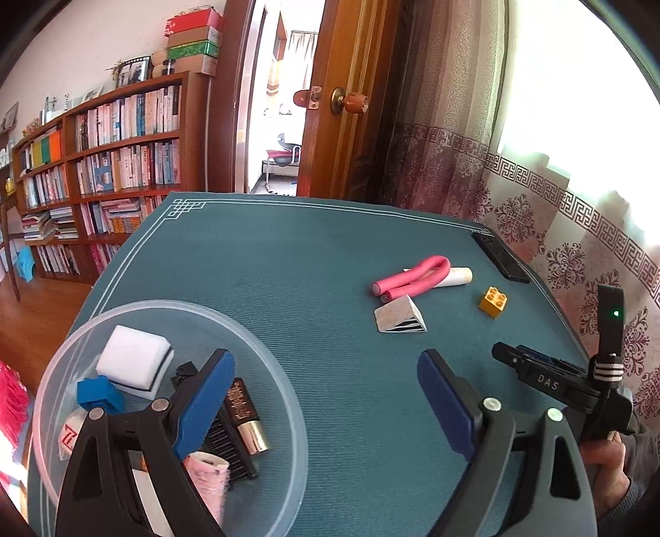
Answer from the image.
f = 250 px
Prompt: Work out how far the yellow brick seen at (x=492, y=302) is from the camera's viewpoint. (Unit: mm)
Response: The depth of the yellow brick seen at (x=492, y=302) is 281 millimetres.

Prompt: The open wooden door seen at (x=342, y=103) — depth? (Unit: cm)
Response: From the lens, the open wooden door seen at (x=342, y=103) is about 48.1 centimetres away.

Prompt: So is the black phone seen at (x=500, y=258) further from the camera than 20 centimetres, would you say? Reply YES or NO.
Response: YES

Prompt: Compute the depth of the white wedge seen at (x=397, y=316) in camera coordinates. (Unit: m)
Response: The white wedge seen at (x=397, y=316) is at a depth of 0.248 metres.

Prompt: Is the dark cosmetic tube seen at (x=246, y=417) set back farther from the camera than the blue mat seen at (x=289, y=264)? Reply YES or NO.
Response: NO

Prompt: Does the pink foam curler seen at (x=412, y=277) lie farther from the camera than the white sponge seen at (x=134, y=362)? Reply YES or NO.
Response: YES

